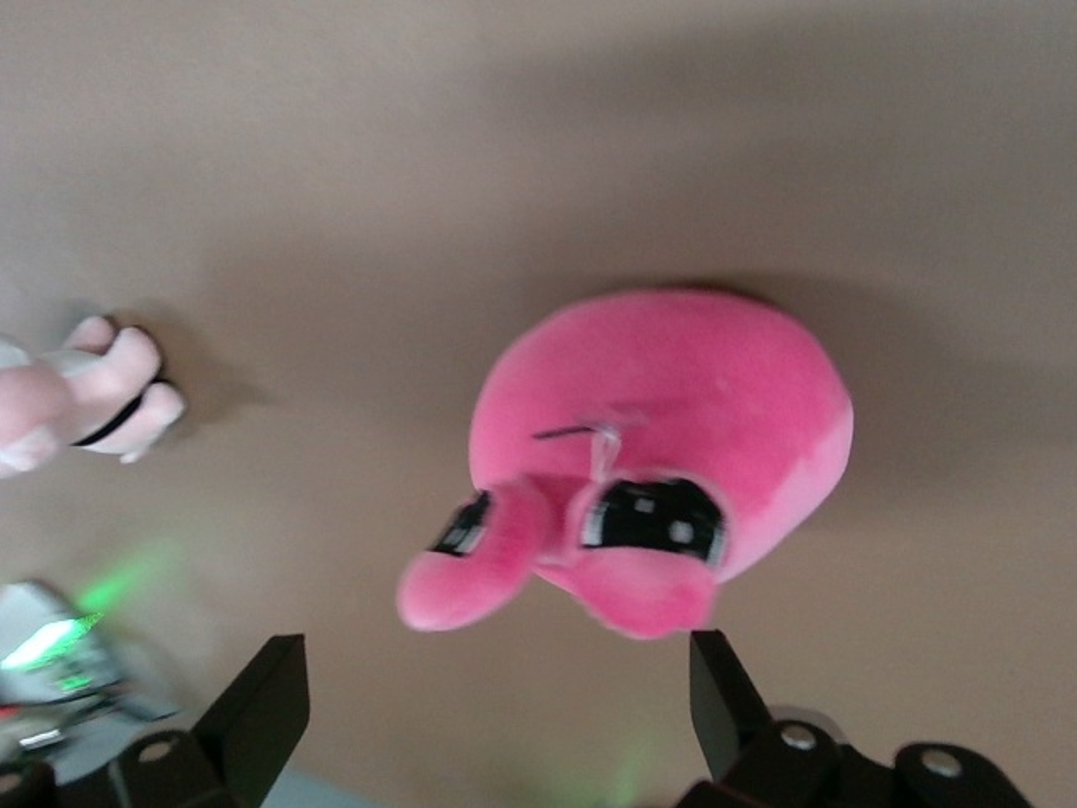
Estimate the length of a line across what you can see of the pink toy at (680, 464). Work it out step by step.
True span ≈ 16.8 cm
Edge pixels: (470, 457), (842, 471)
Apparent span = √((842 − 470)² + (471 − 457)²) = 372 px
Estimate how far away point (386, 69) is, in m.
0.352
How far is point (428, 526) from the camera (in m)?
0.537
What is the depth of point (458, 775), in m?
0.750
